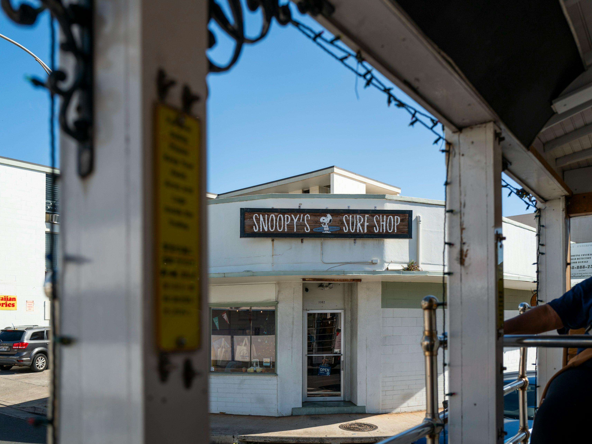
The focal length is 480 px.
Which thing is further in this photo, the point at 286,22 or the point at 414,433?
the point at 414,433

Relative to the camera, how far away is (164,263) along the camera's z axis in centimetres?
98

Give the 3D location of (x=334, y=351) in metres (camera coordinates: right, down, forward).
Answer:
(0.97, 3.23, 11.91)

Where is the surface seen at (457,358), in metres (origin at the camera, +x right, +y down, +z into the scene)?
(0.89, 0.76, 2.65)

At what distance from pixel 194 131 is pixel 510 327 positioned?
241cm

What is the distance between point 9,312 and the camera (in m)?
18.2

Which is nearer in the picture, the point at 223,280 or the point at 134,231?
the point at 134,231

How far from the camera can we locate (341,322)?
11.9 metres

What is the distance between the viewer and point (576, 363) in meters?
2.74

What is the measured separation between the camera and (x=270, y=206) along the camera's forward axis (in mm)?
11299

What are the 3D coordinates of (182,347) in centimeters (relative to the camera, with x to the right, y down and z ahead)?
(-24, 26, 100)

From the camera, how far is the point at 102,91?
3.36ft

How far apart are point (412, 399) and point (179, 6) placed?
39.9 ft

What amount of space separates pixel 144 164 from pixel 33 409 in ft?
41.6

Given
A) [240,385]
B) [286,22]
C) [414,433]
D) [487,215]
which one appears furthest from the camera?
[240,385]

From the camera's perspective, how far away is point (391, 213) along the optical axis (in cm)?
1144

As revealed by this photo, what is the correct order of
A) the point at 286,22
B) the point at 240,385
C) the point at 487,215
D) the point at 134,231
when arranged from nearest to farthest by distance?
1. the point at 134,231
2. the point at 286,22
3. the point at 487,215
4. the point at 240,385

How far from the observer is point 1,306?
18.0 metres

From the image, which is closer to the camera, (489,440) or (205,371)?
(205,371)

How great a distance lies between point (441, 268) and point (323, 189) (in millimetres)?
7062

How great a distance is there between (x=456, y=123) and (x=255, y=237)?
28.6 ft

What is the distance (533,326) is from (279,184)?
47.7 feet

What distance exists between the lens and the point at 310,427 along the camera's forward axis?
33.2 ft
